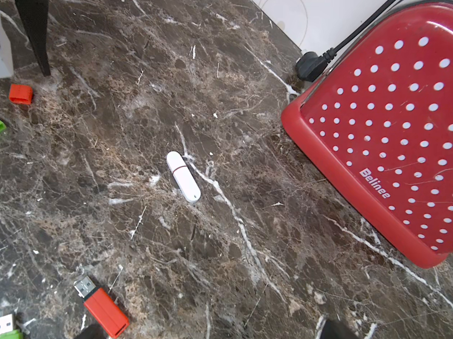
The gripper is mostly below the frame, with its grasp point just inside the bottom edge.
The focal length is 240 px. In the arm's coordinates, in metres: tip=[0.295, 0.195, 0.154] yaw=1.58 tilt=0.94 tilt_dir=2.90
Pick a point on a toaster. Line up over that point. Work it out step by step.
Toaster: pixel (430, 133)
Spot straight below the gripper: (165, 324)
Error right in the image ~ 0.216 m
Error up in the image ~ 0.154 m
Image right, in the arm's axes = (cos(yaw), sin(yaw)) = (cos(1.58), sin(1.58)) = (-0.009, 1.000)
Image up, in the arm's axes = (-sin(yaw), cos(yaw)) = (-1.000, -0.009)
Move = error right * image right + error up * image up = 0.216 * (-0.009, 1.000) + 0.154 * (-1.000, -0.009) = (-0.156, 0.215) m
Target = tip + move = (0.295, 0.195) + (-0.156, 0.215) = (0.139, 0.410) m
Length of the move = sqrt((-0.156)**2 + 0.215**2) = 0.266 m
Lined up already (within 0.02 m)? 0.266 >= 0.02, so no
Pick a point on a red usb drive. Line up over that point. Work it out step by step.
Red usb drive: pixel (101, 308)
Spot straight below the gripper: (165, 324)
Error right in the image ~ -0.055 m
Error up in the image ~ 0.012 m
Image right, in the arm's axes = (cos(yaw), sin(yaw)) = (cos(1.58), sin(1.58)) = (-0.009, 1.000)
Image up, in the arm's axes = (-sin(yaw), cos(yaw)) = (-1.000, -0.009)
Move = error right * image right + error up * image up = -0.055 * (-0.009, 1.000) + 0.012 * (-1.000, -0.009) = (-0.012, -0.055) m
Target = tip + move = (0.295, 0.195) + (-0.012, -0.055) = (0.283, 0.140) m
Length of the move = sqrt((-0.012)**2 + (-0.055)**2) = 0.056 m
Lined up already (within 0.02 m)? 0.056 >= 0.02, so no
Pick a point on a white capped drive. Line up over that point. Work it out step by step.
White capped drive: pixel (184, 176)
Spot straight below the gripper: (165, 324)
Error right in the image ~ 0.005 m
Error up in the image ~ 0.137 m
Image right, in the arm's axes = (cos(yaw), sin(yaw)) = (cos(1.58), sin(1.58)) = (-0.009, 1.000)
Image up, in the arm's axes = (-sin(yaw), cos(yaw)) = (-1.000, -0.009)
Move = error right * image right + error up * image up = 0.005 * (-0.009, 1.000) + 0.137 * (-1.000, -0.009) = (-0.137, 0.004) m
Target = tip + move = (0.295, 0.195) + (-0.137, 0.004) = (0.158, 0.199) m
Length of the move = sqrt((-0.137)**2 + 0.004**2) = 0.137 m
Lined up already (within 0.02 m)? 0.137 >= 0.02, so no
